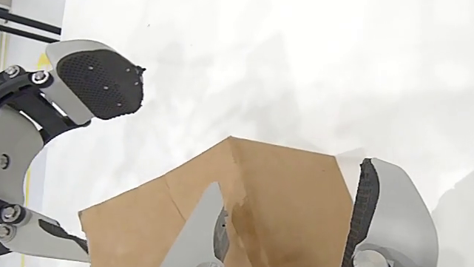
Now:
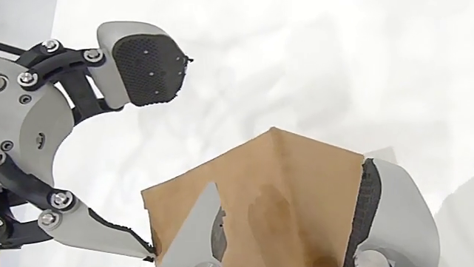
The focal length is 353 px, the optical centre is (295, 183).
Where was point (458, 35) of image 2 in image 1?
out of view
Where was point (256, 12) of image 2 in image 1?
out of view
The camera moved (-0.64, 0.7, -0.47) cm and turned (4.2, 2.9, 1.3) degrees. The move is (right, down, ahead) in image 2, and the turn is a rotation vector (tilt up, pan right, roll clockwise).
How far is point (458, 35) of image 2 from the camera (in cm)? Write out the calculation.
Same point in image 1: out of view, so can't triangulate
Estimated depth ≈ 16.8 cm
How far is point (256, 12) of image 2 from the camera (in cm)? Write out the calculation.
Same point in image 1: out of view, so can't triangulate
Estimated depth ≈ 25.5 cm
